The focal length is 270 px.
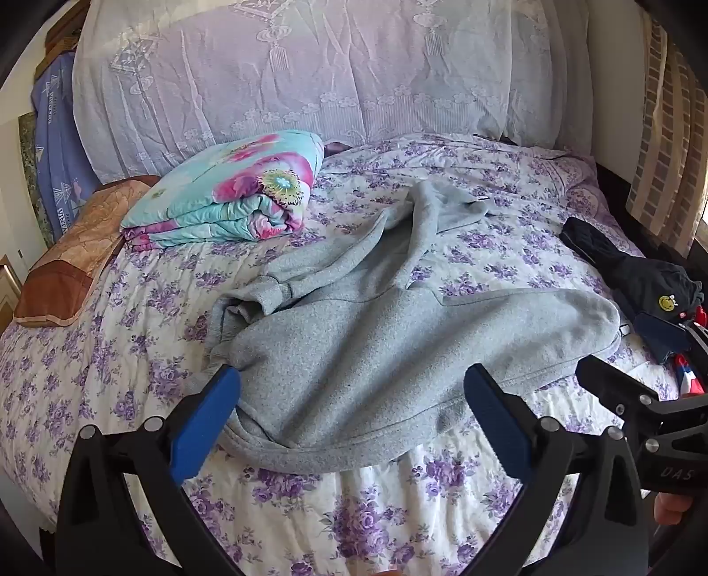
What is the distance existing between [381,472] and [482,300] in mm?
268

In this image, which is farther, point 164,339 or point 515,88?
point 515,88

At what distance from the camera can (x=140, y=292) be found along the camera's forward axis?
37.8cm

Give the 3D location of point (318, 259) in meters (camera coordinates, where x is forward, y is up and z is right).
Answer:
(0.365, 0.044, -0.045)

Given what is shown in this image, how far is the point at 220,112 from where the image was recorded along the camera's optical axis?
2.039ft

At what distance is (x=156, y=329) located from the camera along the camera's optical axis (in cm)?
31.9

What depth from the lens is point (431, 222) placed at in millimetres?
423

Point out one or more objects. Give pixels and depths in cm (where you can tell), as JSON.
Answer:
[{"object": "brown pillow", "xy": [75, 257]}, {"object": "lace-covered headboard", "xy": [309, 66]}, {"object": "purple-flowered bedspread", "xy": [398, 509], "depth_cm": 17.8}, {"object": "folded floral quilt", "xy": [230, 195], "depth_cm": 43.6}]

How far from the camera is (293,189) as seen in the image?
18.21 inches

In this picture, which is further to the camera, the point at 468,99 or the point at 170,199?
the point at 468,99

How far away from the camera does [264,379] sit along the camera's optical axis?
0.227 m

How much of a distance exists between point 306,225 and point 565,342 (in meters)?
0.471

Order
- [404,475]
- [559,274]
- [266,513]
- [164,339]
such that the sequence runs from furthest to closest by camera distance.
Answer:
[559,274]
[164,339]
[404,475]
[266,513]

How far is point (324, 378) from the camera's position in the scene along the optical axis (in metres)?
0.253

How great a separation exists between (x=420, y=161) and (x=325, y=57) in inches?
16.32

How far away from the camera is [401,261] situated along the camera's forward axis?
38.4 centimetres

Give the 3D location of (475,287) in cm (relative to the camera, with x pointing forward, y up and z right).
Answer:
(38.8, 0.7, 19.0)

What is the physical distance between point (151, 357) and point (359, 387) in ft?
0.902
